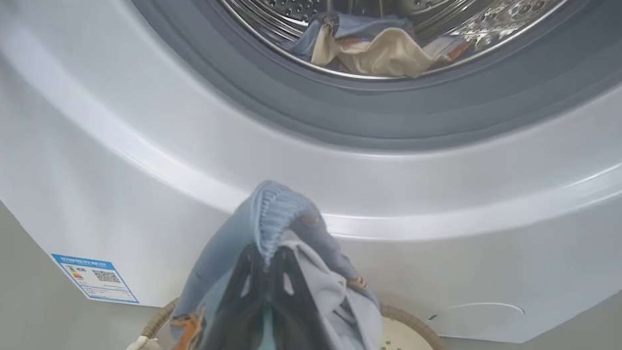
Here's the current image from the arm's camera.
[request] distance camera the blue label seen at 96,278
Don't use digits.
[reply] Three hundred thirty-three millimetres.
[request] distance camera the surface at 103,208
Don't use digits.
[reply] Two hundred forty-seven millimetres.
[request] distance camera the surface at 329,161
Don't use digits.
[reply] Two hundred forty millimetres.
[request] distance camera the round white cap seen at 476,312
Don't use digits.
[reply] Three hundred eighty-five millimetres.
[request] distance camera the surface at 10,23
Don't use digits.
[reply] One hundred sixty-one millimetres.
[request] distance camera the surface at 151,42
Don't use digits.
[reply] One hundred seventy-seven millimetres.
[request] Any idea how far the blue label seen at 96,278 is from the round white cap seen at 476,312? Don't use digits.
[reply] Four hundred twenty-nine millimetres.
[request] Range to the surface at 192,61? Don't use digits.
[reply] One hundred eighty-seven millimetres.
